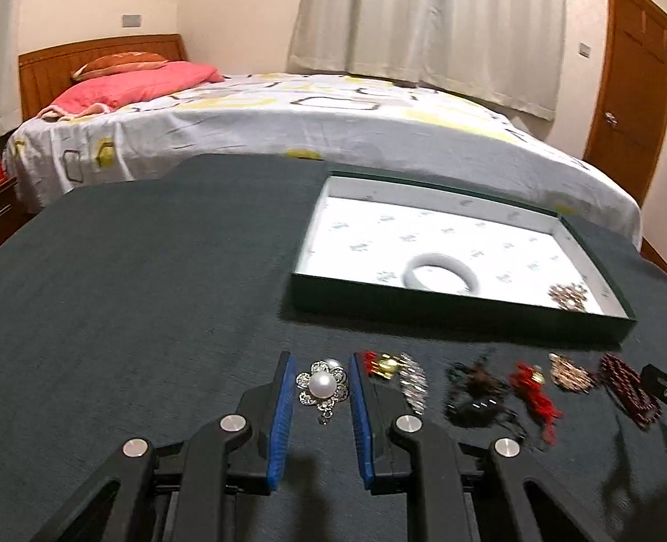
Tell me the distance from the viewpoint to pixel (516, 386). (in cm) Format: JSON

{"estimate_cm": 18.8}

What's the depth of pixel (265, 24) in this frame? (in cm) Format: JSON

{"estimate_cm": 159.0}

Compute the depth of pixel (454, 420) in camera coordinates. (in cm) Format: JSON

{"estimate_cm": 17.1}

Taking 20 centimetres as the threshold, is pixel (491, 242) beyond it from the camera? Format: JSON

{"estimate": true}

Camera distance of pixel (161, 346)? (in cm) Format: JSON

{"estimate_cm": 19.7}

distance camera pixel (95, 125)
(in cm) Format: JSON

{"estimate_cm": 64.7}

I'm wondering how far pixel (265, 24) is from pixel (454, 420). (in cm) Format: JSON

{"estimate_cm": 226.0}

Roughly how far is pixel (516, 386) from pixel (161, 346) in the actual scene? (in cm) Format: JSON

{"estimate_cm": 25.1}

